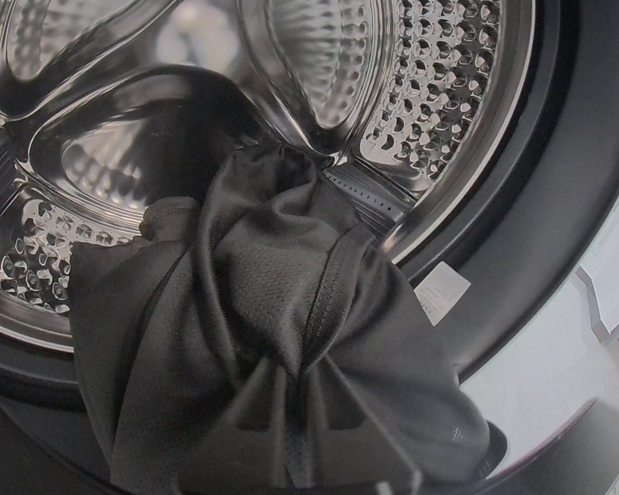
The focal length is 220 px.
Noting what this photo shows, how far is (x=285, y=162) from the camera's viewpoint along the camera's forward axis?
0.132 meters

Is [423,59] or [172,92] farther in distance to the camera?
[423,59]

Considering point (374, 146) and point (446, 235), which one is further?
point (374, 146)

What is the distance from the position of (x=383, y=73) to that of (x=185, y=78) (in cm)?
26.3

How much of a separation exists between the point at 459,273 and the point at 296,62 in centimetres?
26.4

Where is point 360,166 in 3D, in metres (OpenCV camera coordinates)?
(0.076, -0.118, 0.305)

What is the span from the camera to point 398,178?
0.879 feet

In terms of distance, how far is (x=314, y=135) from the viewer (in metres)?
0.289

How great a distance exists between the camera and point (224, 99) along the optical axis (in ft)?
0.643

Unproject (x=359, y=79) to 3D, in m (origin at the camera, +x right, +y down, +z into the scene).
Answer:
(0.077, -0.241, 0.260)

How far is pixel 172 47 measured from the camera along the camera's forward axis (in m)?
0.129

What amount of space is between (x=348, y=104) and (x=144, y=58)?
0.876 feet

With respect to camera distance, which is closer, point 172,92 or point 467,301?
point 467,301

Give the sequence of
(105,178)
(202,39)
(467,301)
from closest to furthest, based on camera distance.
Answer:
(467,301)
(202,39)
(105,178)

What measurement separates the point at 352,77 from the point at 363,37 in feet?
0.194

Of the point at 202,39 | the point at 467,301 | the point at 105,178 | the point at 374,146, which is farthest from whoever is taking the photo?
the point at 374,146

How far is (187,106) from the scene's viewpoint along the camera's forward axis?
0.601ft

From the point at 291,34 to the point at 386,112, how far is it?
0.547 feet

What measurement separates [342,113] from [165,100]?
238 millimetres

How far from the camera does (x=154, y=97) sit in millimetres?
157

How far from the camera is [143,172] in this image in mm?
215

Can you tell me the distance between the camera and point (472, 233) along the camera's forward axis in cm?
10.9

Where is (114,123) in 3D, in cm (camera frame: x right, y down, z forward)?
(-20.6, -13.0, 15.6)
